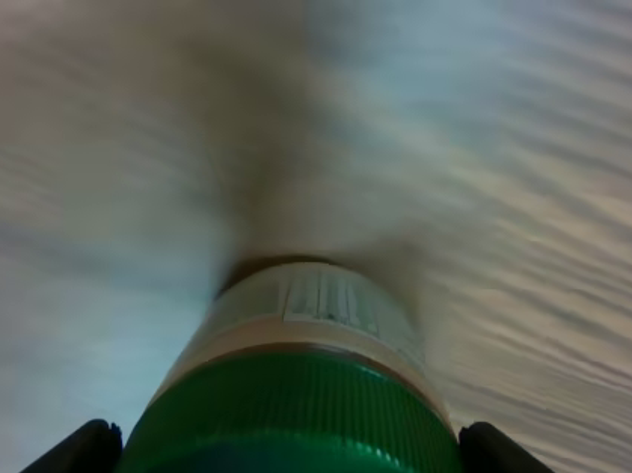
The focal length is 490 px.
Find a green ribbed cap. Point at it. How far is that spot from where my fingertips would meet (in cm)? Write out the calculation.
Where the fingertips would meet: at (299, 448), depth ≈ 9.5 cm
Green ribbed cap: at (290, 449), depth ≈ 6.6 cm
Ahead = object depth − fingertip depth = 6.6 − 9.5 = -2.9 cm
Right of the fingertips ≈ -0.1 cm
Down from the fingertips ≈ -1.0 cm
Straight-line distance = √(ahead² + right² + down²) = √((-2.9)² + (-0.1)² + (-1.0)²) = 3.1 cm
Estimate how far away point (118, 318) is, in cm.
15.3
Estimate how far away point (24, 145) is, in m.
0.14
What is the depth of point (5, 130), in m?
0.13
